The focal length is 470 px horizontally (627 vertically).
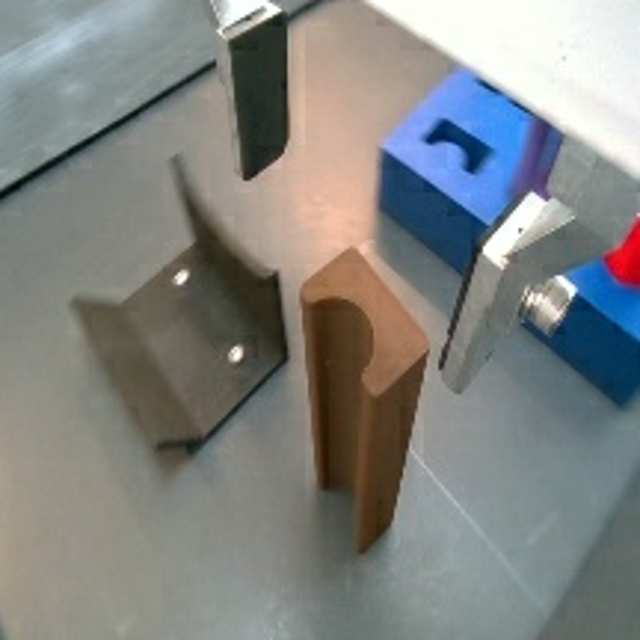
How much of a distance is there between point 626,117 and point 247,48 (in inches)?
3.84

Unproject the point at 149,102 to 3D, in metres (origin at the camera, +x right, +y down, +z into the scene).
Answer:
(-0.181, -0.173, 0.494)

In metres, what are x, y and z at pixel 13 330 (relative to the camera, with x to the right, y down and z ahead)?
(-0.246, 0.006, 0.369)

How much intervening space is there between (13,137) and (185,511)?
1.090 feet

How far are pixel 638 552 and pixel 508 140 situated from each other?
0.24 m

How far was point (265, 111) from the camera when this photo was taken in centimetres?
14.4

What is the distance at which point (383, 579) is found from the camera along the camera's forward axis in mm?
276

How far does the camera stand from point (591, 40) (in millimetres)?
65

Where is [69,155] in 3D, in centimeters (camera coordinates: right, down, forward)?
(-25.0, -12.3, 46.4)

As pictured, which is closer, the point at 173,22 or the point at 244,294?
the point at 244,294

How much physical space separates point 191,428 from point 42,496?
10.4 centimetres

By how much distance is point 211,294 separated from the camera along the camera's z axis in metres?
0.37

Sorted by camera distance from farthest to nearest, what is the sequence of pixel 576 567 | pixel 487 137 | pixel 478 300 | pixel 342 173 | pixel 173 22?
1. pixel 173 22
2. pixel 342 173
3. pixel 487 137
4. pixel 576 567
5. pixel 478 300

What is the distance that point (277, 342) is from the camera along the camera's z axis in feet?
1.10

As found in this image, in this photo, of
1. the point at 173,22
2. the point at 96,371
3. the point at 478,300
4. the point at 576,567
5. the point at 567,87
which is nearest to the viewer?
the point at 567,87

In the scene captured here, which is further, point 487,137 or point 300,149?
point 300,149

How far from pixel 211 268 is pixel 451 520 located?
230mm

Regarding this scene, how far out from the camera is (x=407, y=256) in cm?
39.0

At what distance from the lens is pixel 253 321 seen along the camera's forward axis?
0.35 metres

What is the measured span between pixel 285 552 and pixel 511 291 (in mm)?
221

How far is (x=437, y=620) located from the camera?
264 mm

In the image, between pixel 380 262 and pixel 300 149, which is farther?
pixel 300 149

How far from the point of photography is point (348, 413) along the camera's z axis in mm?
236
